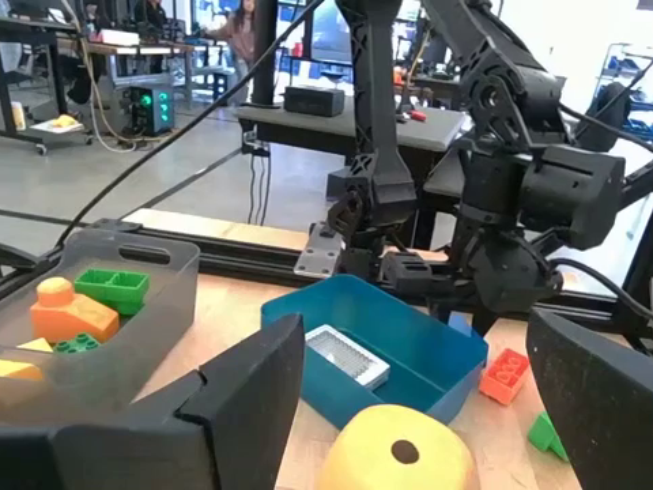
Can you tell if the die at pixel (389, 449) is more than 20 cm away from the camera?
=> Yep.
Is the spot at pixel (510, 338) less than 70 cm out from the lens?
=> Yep.
How far is the die at pixel (389, 449) from the spot at pixel (351, 452)?
=> 2.2 cm.
I want the one farther from the camera, the spot at pixel (538, 221) or the spot at pixel (117, 157).
=> The spot at pixel (117, 157).
What distance is the spot at pixel (510, 59) from the camera at?
=> 35.4 cm.
The spot at pixel (510, 338) from the spot at pixel (304, 443), distance?
=> 29.2 cm.
